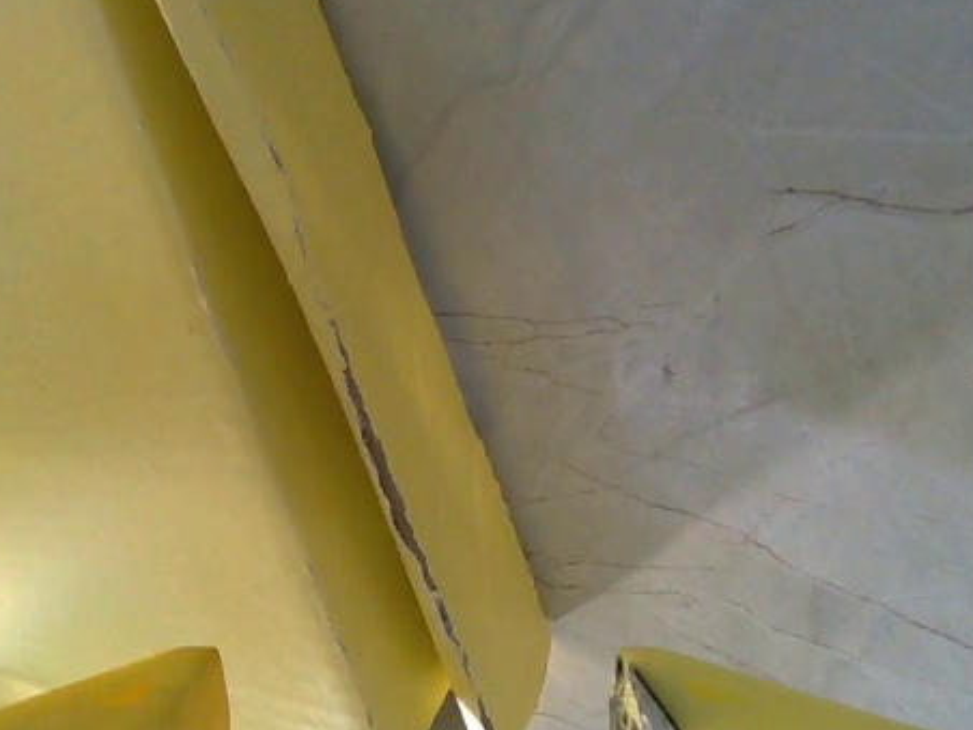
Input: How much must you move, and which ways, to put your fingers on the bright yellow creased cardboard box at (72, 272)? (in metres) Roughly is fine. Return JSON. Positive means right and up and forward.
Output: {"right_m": -0.05, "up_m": 0.03, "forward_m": 0.05}
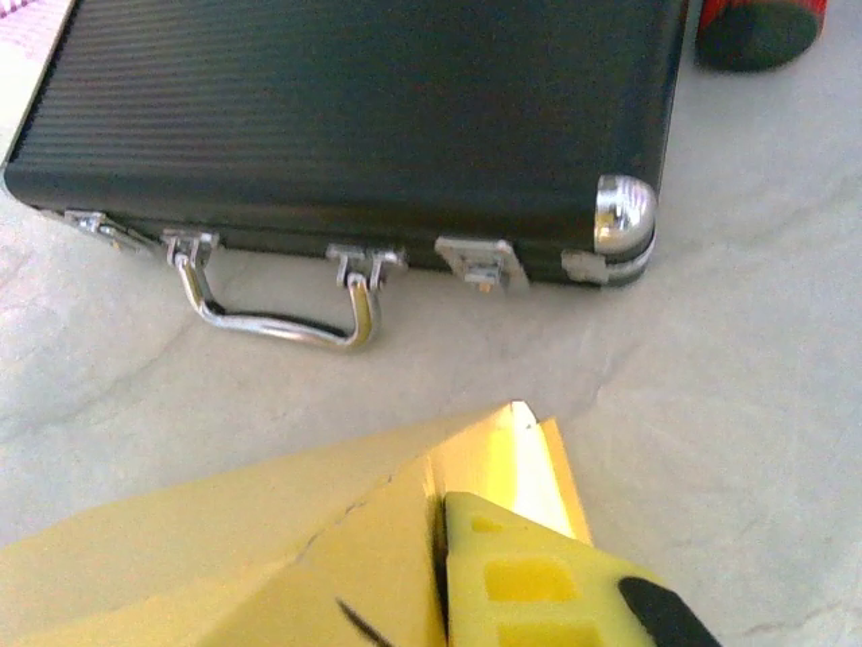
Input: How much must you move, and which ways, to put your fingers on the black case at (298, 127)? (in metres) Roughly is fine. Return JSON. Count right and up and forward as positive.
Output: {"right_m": -0.05, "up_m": 0.05, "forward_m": 0.13}
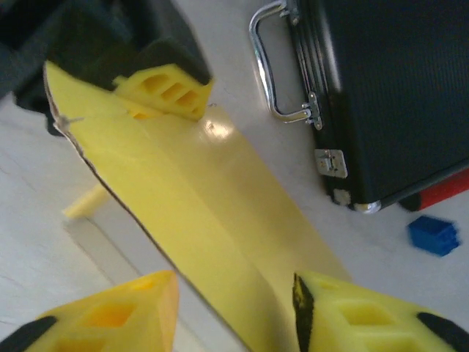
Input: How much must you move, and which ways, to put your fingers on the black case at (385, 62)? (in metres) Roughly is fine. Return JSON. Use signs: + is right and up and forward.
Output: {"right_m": 0.13, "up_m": 0.05, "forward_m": 0.19}
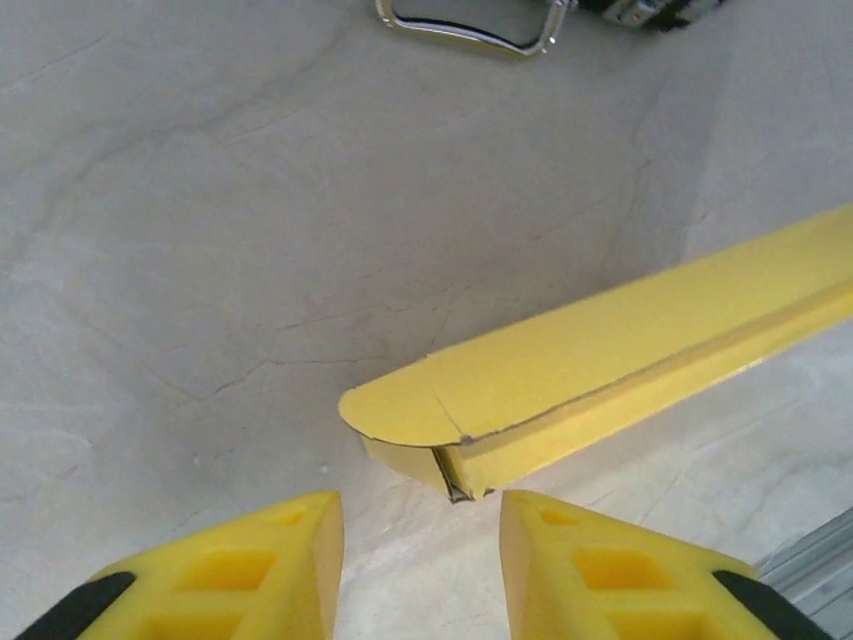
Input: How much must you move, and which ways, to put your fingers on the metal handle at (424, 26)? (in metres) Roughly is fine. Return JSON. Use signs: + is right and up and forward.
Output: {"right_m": 0.00, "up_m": 0.09, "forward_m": 0.25}
